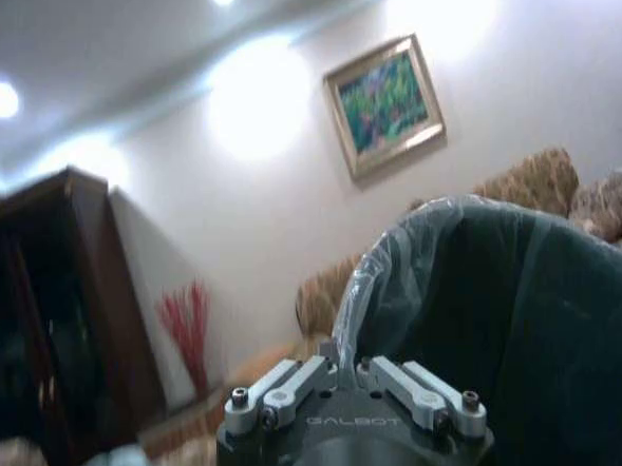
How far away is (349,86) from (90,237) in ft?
6.621

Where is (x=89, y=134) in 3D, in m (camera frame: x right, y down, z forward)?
(-1.759, -0.588, 2.802)

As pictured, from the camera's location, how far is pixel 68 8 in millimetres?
2035

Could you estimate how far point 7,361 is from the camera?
2.304m

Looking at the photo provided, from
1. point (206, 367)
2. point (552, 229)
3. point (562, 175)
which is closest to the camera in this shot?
point (552, 229)

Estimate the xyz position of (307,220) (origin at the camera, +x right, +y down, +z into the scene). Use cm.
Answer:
(-2.1, -7.1, 267.1)

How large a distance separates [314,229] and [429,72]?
130.7 centimetres

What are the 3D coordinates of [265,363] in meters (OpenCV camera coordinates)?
(-0.276, 0.598, 2.110)

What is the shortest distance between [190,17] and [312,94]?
955mm

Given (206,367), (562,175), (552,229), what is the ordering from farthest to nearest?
(206,367), (562,175), (552,229)

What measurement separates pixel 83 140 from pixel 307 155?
178.4 cm

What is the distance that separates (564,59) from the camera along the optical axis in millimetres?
2642

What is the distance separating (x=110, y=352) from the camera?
2273mm

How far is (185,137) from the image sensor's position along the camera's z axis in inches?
108.88

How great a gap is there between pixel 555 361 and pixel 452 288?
0.087m

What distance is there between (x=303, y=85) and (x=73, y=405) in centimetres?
231.4

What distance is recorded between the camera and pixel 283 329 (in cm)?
261.3

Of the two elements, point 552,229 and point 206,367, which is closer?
point 552,229

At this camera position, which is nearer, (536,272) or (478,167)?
(536,272)

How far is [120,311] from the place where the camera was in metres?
2.439

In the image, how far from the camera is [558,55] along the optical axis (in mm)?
2647

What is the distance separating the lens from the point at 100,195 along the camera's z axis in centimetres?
264.5

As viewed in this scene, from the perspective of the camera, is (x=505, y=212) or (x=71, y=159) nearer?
(x=505, y=212)
